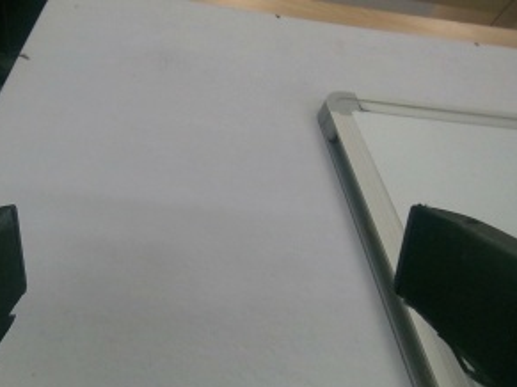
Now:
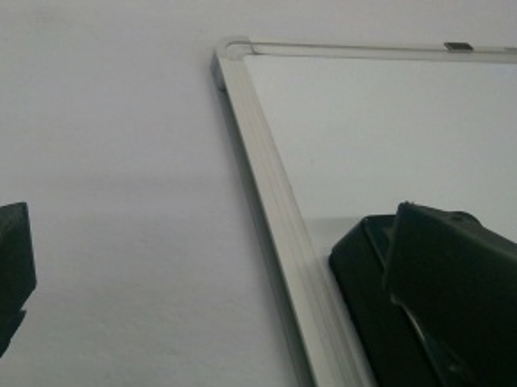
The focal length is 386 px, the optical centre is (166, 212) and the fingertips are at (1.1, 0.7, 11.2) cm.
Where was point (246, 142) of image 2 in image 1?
[363, 192]
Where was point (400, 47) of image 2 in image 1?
[496, 114]
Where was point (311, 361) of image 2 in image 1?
out of view
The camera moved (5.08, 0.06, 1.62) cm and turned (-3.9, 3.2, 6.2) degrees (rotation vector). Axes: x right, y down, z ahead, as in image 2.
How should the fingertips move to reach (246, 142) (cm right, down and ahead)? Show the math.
In image 1: (363, 192)
Lens distortion: small
With the camera's turn undone = (363, 192) rotated by (3.9, -3.2, -6.2) degrees = (333, 147)
Disparity in x = 333 − 246 = 87 px
Pixels from centre = 333 − 166 = 167 px
Depth = (focal length × move right − pixels from centre × move ahead) ÷ disparity = (386 × 5.08 − 167 × 1.62) ÷ 87 = (1960.88 − 270.54) ÷ 87 = 1690.34 ÷ 87 = 19.4 cm
Right of the camera = (x − centre x) × depth ÷ focal length = (246 − 166) × 19.4 ÷ 386 = 4.0 cm
Down from the camera = (y − centre y) × depth ÷ focal length = (142 − 212) × 19.4 ÷ 386 = -3.5 cm
From the fingertips = (right, down, depth) − fingertips = (4.0, -3.5, 19.4) − (1.1, 0.7, 11.2) = (2.9, -4.2, 8.2) cm
Would the fingertips close on that exact spot? no
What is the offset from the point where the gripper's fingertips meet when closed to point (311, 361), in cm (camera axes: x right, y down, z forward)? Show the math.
In image 1: out of view, so can't triangulate
Depth by eye ≈ 13.2 cm
Right of the camera = (x − centre x) × depth ÷ focal length = (311 − 166) × 13.2 ÷ 386 = 5.0 cm
Down from the camera = (y − centre y) × depth ÷ focal length = (361 − 212) × 13.2 ÷ 386 = 5.1 cm
From the fingertips = (right, down, depth) − fingertips = (5.0, 5.1, 13.2) − (1.1, 0.7, 11.2) = (3.9, 4.4, 2.0) cm
Would the fingertips close on that exact spot? no
